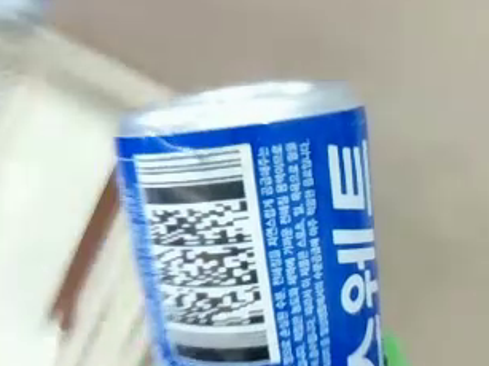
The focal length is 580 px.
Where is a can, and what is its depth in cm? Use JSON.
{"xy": [246, 180], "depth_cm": 9.9}
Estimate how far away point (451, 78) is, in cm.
47.2
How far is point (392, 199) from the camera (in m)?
0.49
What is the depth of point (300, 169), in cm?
10.0
